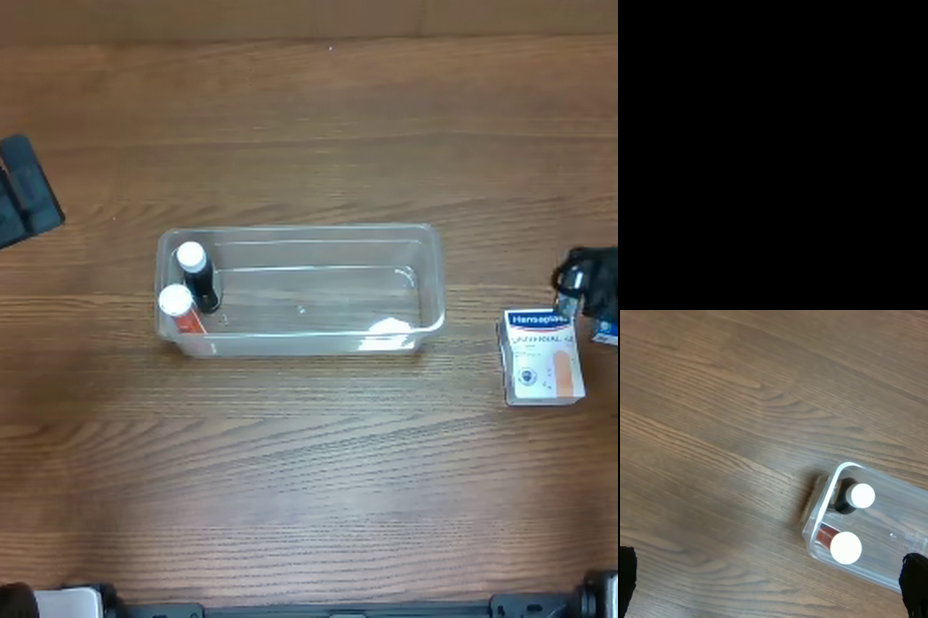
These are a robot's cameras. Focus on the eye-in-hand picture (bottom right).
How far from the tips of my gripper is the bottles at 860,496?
263 mm
